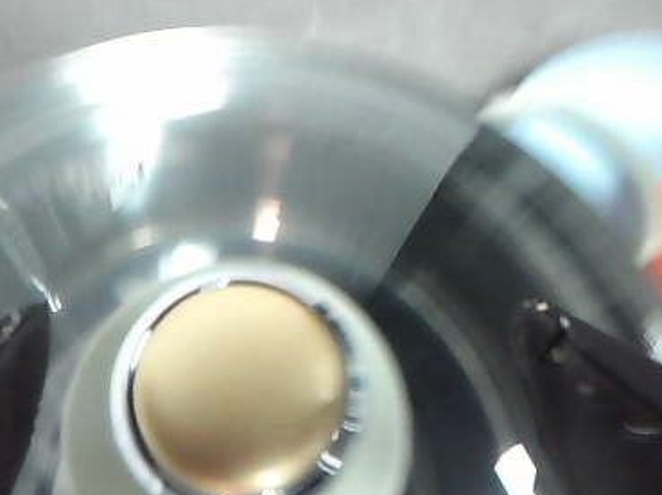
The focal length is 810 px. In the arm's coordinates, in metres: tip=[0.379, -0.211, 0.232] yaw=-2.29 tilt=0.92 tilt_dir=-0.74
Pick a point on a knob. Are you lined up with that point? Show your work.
Knob: at (237, 391)
Spot straight below the gripper: (282, 369)
Gap right in the image: about -0.007 m
Gap up in the image: about -0.004 m
Image right, in the arm's axes = (cos(yaw), sin(yaw)) = (cos(-2.29), sin(-2.29)) = (-0.659, -0.752)
Image up, in the arm's axes = (-sin(yaw), cos(yaw)) = (0.752, -0.659)
Move = gap right * image right + gap up * image up = -0.007 * (-0.659, -0.752) + (-0.004) * (0.752, -0.659) = (0.002, 0.008) m
New position = tip + move = (0.379, -0.211) + (0.002, 0.008) = (0.381, -0.203) m
Distance to move = sqrt(0.002^2 + 0.008^2) = 0.008 m
Lined up (within 0.02 m)? 0.008 < 0.02, so yes
